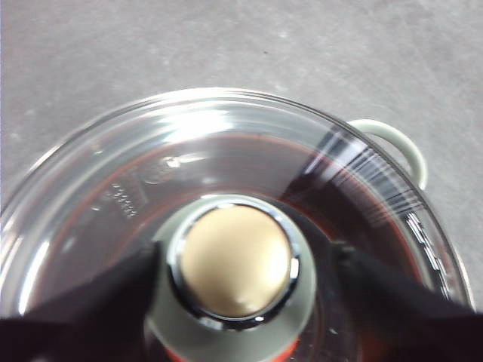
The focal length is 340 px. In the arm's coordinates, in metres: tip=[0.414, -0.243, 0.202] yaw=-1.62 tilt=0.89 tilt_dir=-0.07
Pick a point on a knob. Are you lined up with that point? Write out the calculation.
Knob: at (236, 260)
Going straight down, the gripper lands at: (246, 250)
Error right in the image ≈ -0.004 m
Error up in the image ≈ -0.007 m
Image right, in the arm's axes = (cos(yaw), sin(yaw)) = (cos(-1.62), sin(-1.62)) = (-0.049, -0.999)
Image up, in the arm's axes = (-sin(yaw), cos(yaw)) = (0.999, -0.049)
Move = error right × image right + error up × image up = -0.004 × (-0.049, -0.999) + (-0.007) × (0.999, -0.049) = (-0.007, 0.004) m
Goal = tip + move = (0.414, -0.243) + (-0.007, 0.004) = (0.407, -0.239) m
Length of the move = √((-0.007)² + 0.004²) = 0.008 m
Lined up (within 0.02 m)? 0.008 < 0.02, so yes
